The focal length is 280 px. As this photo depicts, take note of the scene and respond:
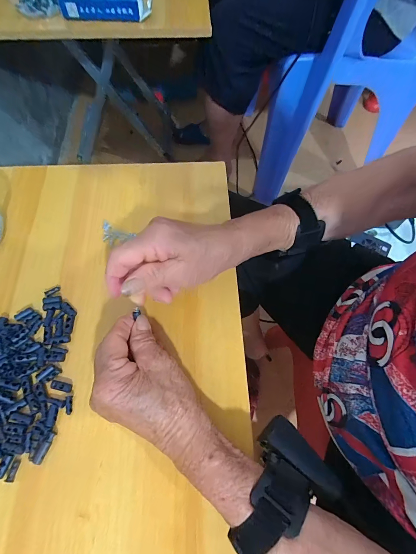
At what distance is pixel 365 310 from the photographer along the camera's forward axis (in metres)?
0.313

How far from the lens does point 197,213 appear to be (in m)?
0.360

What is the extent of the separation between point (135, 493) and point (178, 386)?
10.4 cm

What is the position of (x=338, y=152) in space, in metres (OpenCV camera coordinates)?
(0.484, -0.459, 1.070)

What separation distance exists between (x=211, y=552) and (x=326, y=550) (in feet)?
0.299

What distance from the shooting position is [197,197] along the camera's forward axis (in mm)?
366

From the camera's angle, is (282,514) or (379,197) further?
(379,197)

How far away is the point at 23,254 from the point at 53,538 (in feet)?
0.904

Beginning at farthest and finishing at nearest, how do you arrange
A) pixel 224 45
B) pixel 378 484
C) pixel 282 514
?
pixel 224 45, pixel 378 484, pixel 282 514

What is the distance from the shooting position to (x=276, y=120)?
2.637 ft

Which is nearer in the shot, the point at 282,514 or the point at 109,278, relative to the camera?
the point at 282,514

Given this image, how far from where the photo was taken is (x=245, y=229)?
26.3 cm

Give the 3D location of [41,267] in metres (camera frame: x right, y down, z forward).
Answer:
(-0.191, -0.010, 0.314)

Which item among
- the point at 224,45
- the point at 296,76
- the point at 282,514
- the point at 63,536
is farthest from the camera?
the point at 296,76

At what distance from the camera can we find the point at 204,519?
0.690 feet

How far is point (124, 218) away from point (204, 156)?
907 mm

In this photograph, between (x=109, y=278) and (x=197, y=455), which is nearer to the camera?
(x=197, y=455)

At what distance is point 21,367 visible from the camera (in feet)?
0.839

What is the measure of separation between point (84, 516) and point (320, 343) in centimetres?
29.2

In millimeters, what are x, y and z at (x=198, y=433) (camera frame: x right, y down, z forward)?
(-7, 117, 197)

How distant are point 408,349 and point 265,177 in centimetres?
83.6

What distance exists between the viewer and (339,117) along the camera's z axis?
113.2 cm

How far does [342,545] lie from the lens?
0.166m
